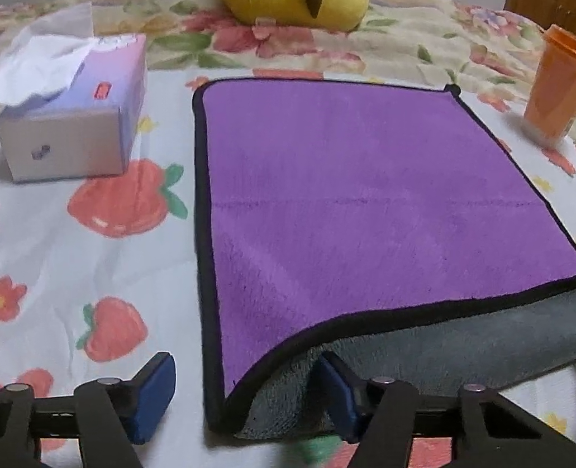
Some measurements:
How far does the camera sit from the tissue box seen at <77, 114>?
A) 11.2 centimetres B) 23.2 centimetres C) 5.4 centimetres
B
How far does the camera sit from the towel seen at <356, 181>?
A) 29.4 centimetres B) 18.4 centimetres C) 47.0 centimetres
A
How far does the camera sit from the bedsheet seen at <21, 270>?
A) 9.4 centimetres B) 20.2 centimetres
B
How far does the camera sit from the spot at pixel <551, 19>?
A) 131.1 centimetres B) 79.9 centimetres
A
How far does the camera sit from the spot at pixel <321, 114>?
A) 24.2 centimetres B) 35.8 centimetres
B
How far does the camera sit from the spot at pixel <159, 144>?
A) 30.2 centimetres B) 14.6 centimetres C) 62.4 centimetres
A
